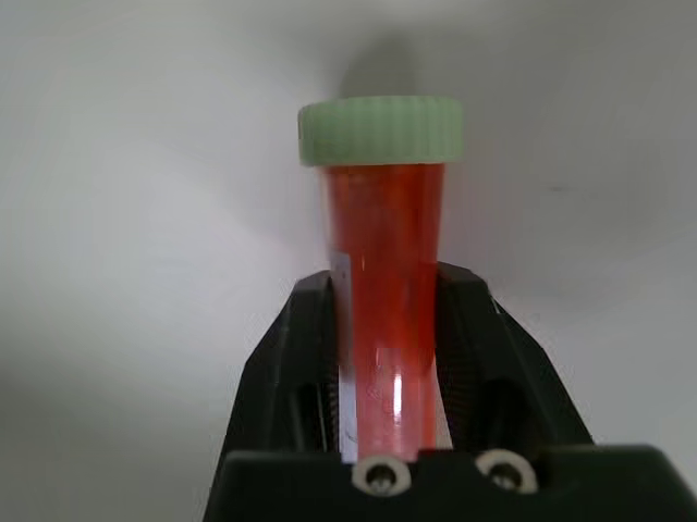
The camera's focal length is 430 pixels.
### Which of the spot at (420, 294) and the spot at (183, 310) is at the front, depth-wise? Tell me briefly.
The spot at (420, 294), it seems.

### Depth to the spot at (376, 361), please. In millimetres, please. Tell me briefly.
Estimated at 89 mm.

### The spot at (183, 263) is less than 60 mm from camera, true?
no

